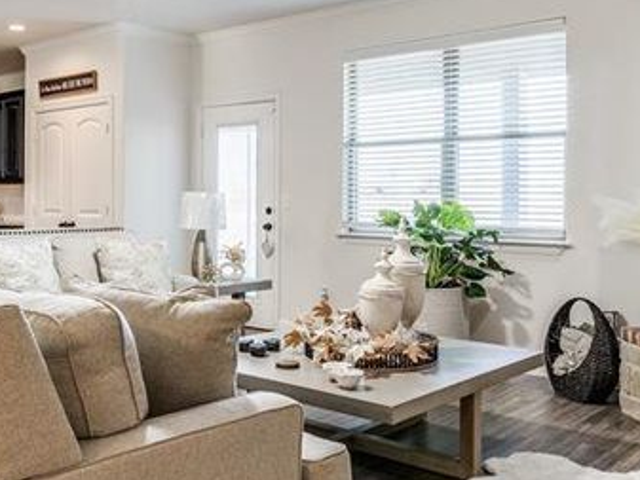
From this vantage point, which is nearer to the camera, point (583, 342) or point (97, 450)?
point (97, 450)

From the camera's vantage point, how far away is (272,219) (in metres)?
6.37

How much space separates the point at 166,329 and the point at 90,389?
0.31 m

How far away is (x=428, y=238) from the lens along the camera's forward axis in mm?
5013

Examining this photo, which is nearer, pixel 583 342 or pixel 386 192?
pixel 583 342

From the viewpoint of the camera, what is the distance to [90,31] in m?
6.51

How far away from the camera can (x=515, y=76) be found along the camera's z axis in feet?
16.6

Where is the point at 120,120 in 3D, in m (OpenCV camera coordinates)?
(-1.75, -1.05, 6.35)

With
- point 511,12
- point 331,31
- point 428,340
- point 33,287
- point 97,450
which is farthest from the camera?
point 331,31

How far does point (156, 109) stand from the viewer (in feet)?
21.6

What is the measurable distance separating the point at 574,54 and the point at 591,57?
112 millimetres

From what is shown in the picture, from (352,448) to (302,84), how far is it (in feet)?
11.2

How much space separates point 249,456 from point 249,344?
6.00 feet

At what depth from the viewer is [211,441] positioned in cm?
174

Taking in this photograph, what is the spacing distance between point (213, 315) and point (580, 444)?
2464mm

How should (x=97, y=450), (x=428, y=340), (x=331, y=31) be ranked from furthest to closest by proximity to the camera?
(x=331, y=31) > (x=428, y=340) > (x=97, y=450)

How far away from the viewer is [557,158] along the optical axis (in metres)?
4.93

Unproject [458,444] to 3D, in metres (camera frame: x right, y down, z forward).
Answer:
(0.61, 0.92, 3.50)

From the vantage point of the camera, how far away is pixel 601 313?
4.45m

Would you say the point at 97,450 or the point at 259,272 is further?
the point at 259,272

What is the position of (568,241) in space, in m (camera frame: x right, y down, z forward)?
(1.56, 0.00, 4.89)

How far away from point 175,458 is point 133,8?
4.88 meters

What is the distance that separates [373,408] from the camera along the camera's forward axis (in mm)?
2767
